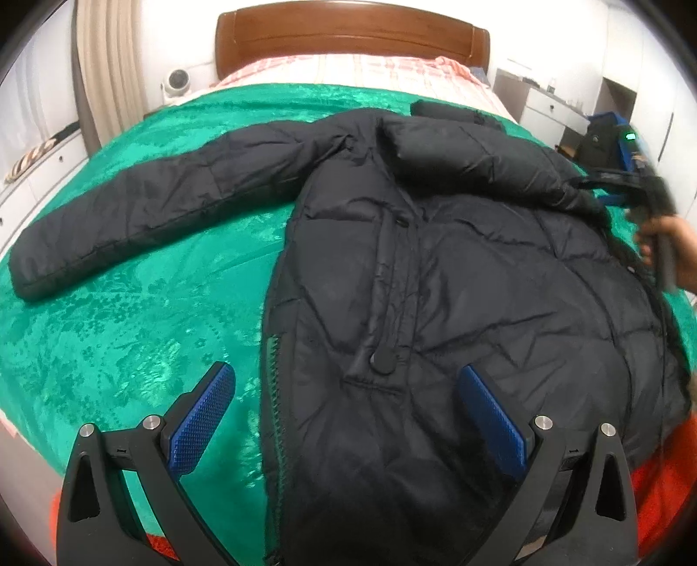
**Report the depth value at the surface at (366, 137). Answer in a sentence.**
Relative to the camera, the surface at (366, 137) sits at a depth of 287 mm.

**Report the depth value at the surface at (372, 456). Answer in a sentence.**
Relative to the camera, the surface at (372, 456) sits at a depth of 97 mm.

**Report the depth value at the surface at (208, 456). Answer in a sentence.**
Relative to the camera, the surface at (208, 456) sits at a depth of 109 mm.

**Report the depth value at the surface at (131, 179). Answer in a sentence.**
Relative to the camera, the surface at (131, 179) sits at a depth of 214 mm.

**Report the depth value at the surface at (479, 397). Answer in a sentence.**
Relative to the camera, the surface at (479, 397) sits at a depth of 85 mm.

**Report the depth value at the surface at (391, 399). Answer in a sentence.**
Relative to the camera, the surface at (391, 399) sits at a depth of 120 mm.

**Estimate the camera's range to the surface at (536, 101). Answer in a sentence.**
The surface at (536, 101) has a depth from the camera of 1125 mm.

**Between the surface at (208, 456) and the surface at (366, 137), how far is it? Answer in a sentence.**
The direct distance between the surface at (366, 137) and the surface at (208, 456) works out to 341 mm.

